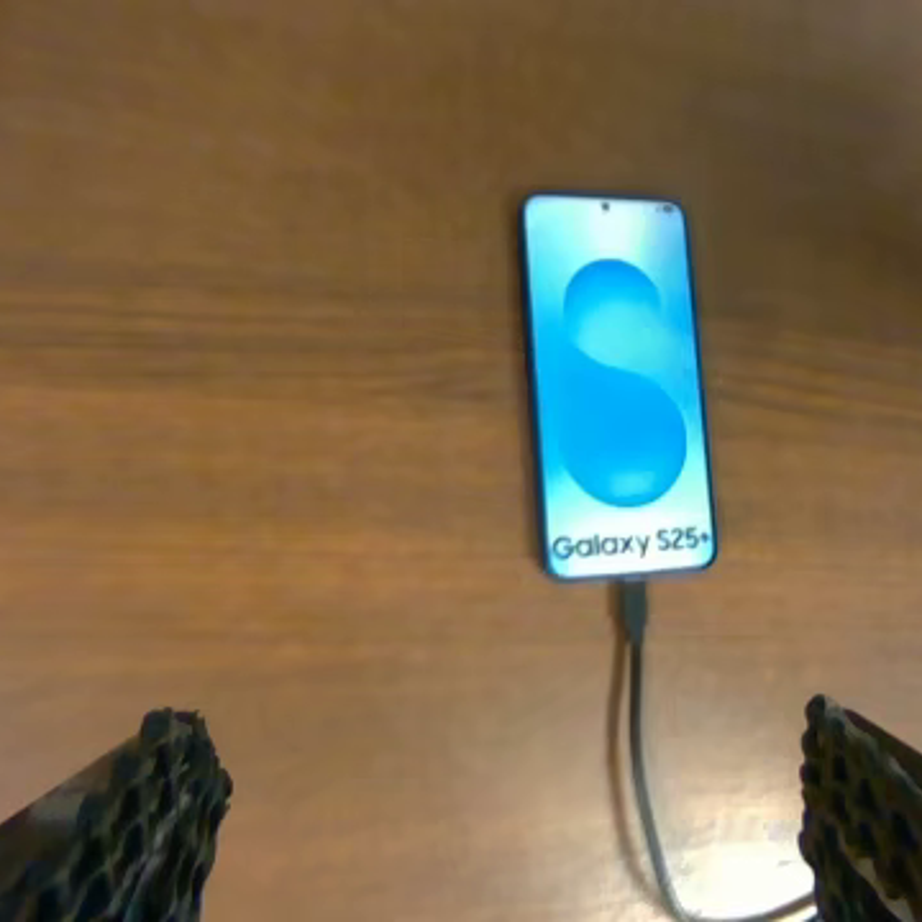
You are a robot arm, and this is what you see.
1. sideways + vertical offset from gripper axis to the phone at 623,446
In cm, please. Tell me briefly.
Go 4.3 centimeters right and 7.1 centimeters down.
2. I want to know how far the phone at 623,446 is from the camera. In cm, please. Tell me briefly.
Close to 33.9 centimeters.
